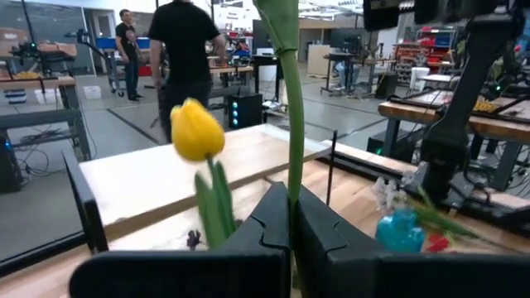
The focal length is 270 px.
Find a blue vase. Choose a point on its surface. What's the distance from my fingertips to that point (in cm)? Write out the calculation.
Where the fingertips would meet: at (291, 198), depth ≈ 11.0 cm
Blue vase: at (398, 233), depth ≈ 38.1 cm
Forward = object depth - fingertip depth = 38.1 - 11.0 = 27.1 cm
Right of the fingertips ≈ 17.9 cm
Down from the fingertips ≈ 9.8 cm
Straight-line distance = sqrt(forward^2 + right^2 + down^2) = sqrt(27.1^2 + 17.9^2 + 9.8^2) = 33.9 cm
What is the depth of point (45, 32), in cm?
425.4
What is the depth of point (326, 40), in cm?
558.1
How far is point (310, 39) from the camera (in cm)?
571.0
